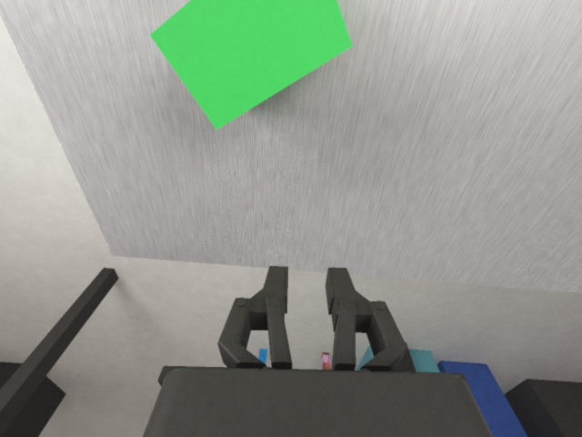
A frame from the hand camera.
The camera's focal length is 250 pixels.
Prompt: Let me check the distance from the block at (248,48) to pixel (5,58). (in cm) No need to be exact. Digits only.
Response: 109

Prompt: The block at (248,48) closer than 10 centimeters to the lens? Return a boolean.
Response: False

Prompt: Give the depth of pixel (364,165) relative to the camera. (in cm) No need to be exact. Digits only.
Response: 25

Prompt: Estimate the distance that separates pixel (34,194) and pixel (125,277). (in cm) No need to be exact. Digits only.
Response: 53

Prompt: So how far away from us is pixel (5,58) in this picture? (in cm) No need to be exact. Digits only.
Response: 75

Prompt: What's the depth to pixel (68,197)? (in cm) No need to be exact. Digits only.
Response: 103

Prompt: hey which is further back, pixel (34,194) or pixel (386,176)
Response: pixel (34,194)

